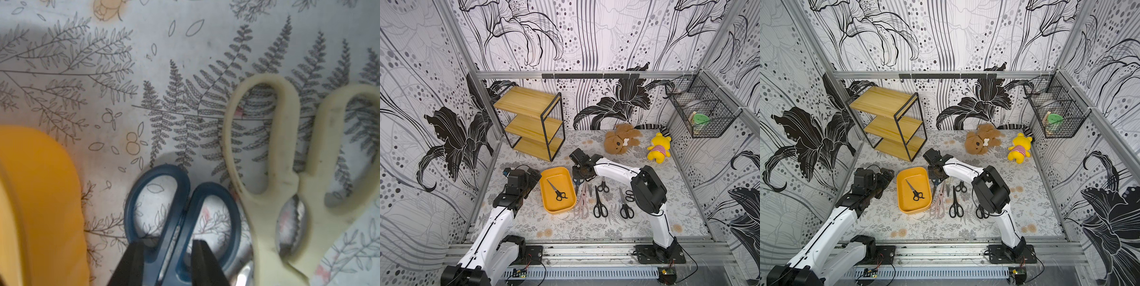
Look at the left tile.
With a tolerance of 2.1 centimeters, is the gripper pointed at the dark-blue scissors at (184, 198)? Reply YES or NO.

YES

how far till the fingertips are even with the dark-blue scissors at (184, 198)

Approx. 0.034 meters

